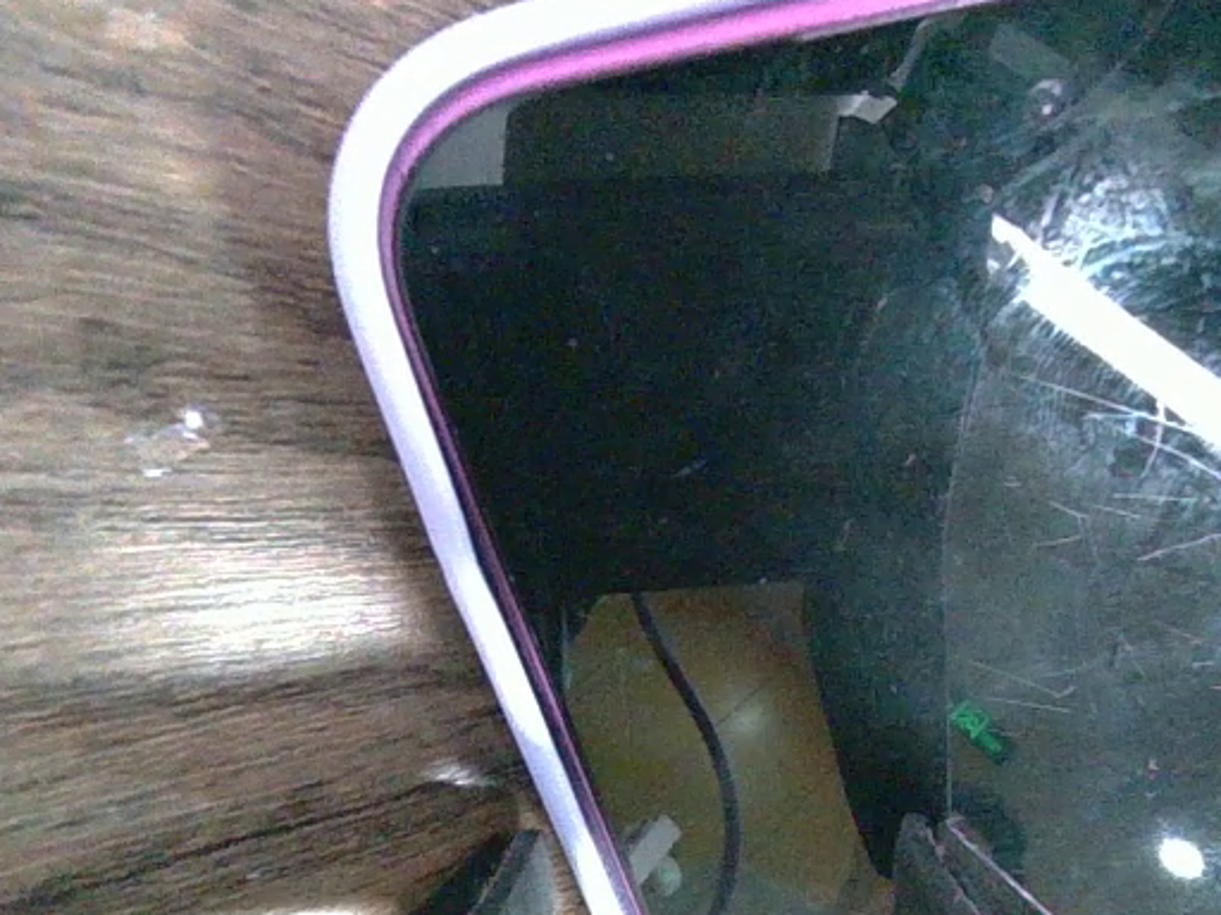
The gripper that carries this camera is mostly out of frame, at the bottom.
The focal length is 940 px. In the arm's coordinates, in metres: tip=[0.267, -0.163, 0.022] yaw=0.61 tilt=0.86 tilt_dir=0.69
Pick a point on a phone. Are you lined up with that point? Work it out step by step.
Phone: at (888, 358)
Spot straight below the gripper: (670, 854)
Error right in the image ≈ 0.026 m
Error up in the image ≈ 0.050 m
Image right, in the arm's axes = (cos(yaw), sin(yaw)) = (cos(0.61), sin(0.61)) = (0.820, 0.573)
Image up, in the arm's axes = (-sin(yaw), cos(yaw)) = (-0.573, 0.820)
Move = error right · image right + error up · image up = 0.026 · (0.820, 0.573) + 0.050 · (-0.573, 0.820) = (-0.007, 0.056) m
Target = tip + move = (0.267, -0.163) + (-0.007, 0.056) = (0.260, -0.107) m
Distance to move = √((-0.007)² + 0.056²) = 0.056 m
Lined up (within 0.02 m)? 0.056 ≥ 0.02, so no
